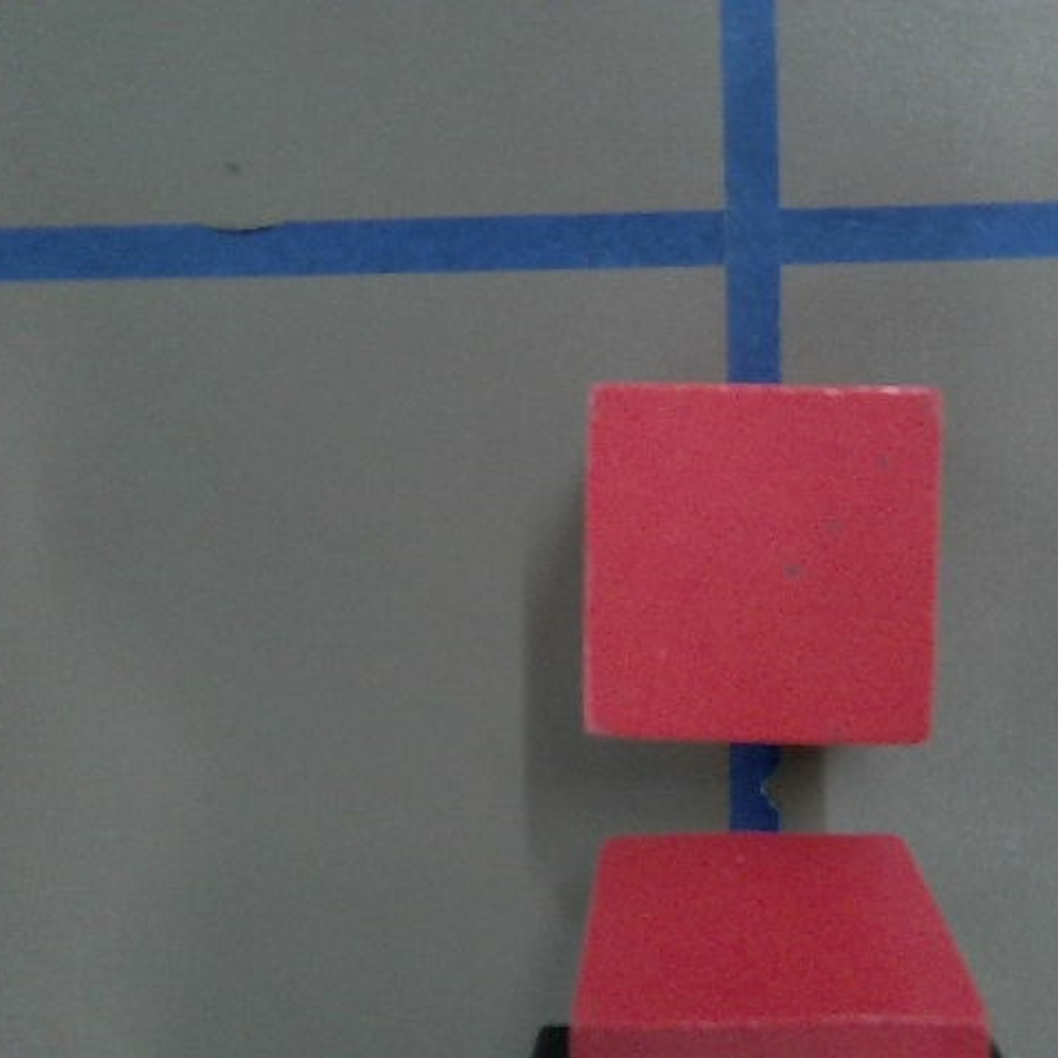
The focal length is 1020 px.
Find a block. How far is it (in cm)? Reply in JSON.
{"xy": [768, 516], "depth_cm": 14.4}
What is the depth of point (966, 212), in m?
0.185
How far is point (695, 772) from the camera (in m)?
0.197
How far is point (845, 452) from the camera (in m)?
0.142
